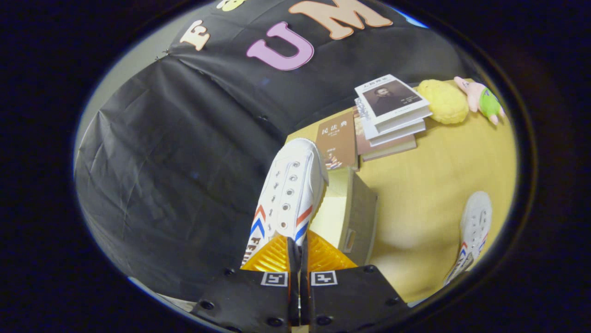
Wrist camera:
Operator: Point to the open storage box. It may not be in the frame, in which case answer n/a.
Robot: (357, 217)
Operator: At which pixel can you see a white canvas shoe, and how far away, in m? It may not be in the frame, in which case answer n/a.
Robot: (290, 189), 0.138 m
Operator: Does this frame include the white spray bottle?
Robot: No
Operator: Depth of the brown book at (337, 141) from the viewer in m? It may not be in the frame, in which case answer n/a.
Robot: 0.496
